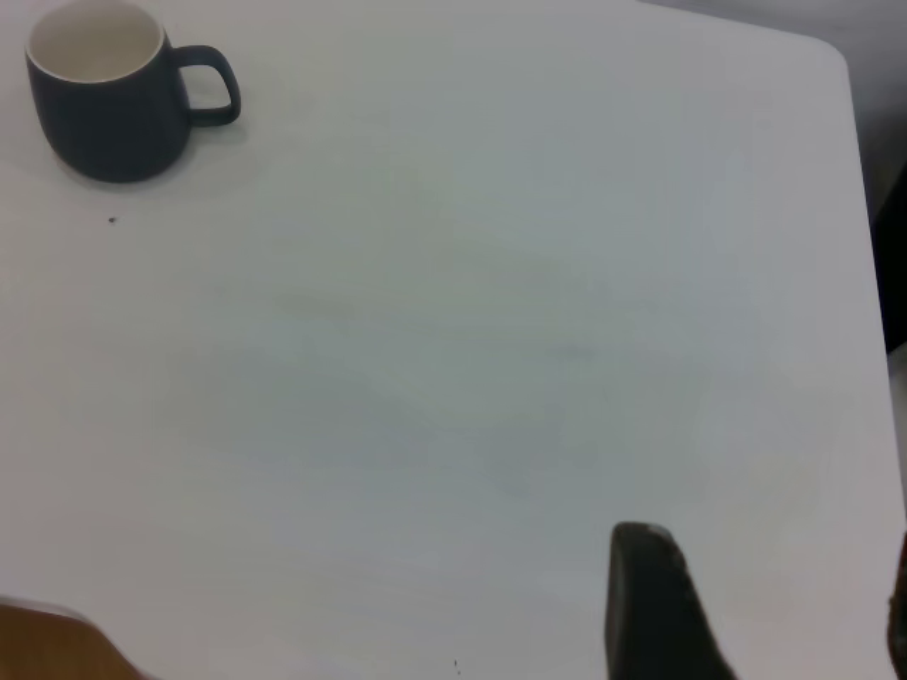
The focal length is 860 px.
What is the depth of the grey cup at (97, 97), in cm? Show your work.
True size ≈ 10.0 cm
Edges: (45, 135), (171, 45)
Size in pixels = sqrt((171 - 45)^2 + (135 - 45)^2) = 155 px
Distance from the camera = focal length * true size / size in pixels = 860 * 10.0 / 155 = 55.5 cm
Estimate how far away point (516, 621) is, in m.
0.449
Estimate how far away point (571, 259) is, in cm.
56.9
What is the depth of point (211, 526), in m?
0.458
